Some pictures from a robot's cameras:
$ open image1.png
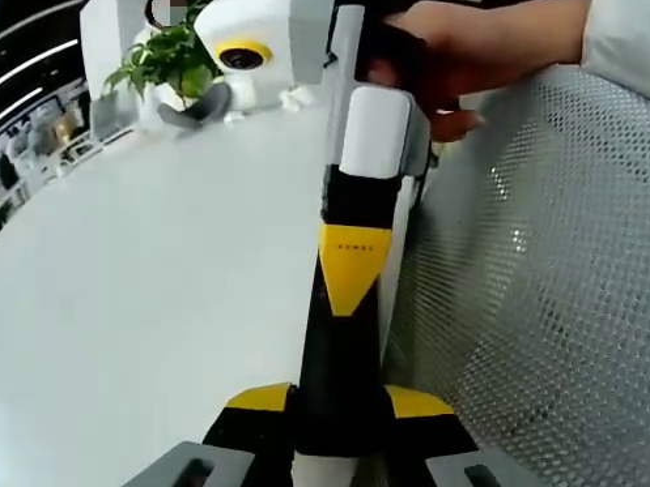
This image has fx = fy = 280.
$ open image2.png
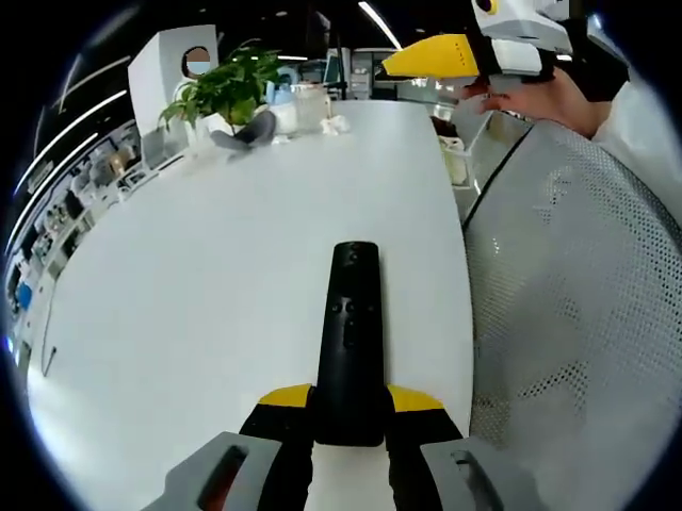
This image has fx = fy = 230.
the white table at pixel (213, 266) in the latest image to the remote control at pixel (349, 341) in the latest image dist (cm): 17
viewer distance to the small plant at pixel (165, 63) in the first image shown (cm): 44
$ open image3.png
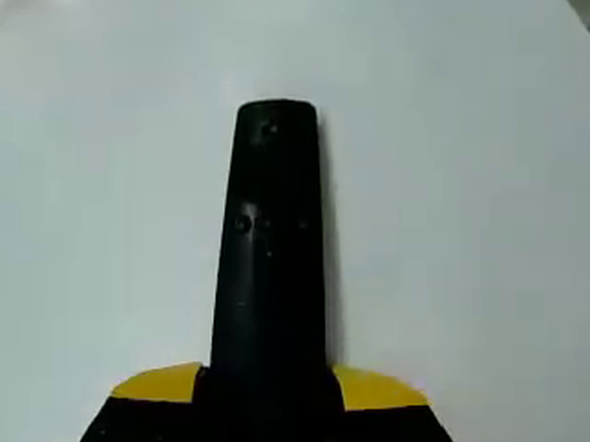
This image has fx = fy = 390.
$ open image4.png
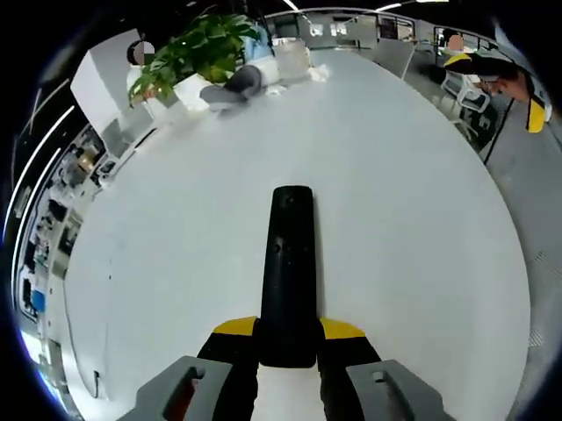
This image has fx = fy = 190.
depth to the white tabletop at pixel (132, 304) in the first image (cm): 17
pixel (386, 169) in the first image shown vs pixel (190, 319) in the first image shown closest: pixel (386, 169) in the first image shown
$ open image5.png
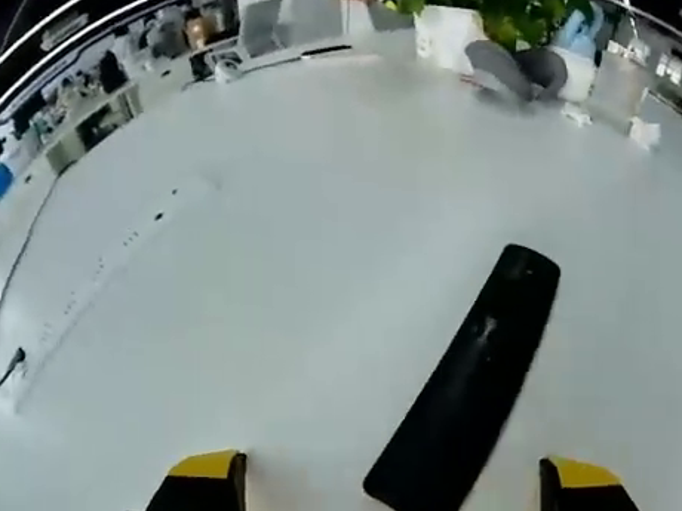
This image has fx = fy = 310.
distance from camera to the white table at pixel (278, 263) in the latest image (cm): 19
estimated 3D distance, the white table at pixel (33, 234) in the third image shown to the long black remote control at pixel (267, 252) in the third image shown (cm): 14
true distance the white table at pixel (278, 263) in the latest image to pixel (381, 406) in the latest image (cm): 10
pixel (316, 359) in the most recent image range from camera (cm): 14
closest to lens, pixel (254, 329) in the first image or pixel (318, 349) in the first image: pixel (318, 349) in the first image
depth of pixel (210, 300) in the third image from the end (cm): 15
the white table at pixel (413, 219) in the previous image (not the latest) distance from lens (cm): 15
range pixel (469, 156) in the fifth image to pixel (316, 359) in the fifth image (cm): 21
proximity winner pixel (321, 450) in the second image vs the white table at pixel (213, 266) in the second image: pixel (321, 450) in the second image
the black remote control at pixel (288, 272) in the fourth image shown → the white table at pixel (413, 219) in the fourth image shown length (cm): 12
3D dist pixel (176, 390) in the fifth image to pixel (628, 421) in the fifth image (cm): 24
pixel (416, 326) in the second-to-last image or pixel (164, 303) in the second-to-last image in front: pixel (416, 326) in the second-to-last image
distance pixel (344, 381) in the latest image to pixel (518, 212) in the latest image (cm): 16
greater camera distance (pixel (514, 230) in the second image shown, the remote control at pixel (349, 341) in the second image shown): pixel (514, 230) in the second image shown
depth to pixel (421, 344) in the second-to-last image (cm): 9
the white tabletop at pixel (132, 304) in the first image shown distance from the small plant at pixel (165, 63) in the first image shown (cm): 56
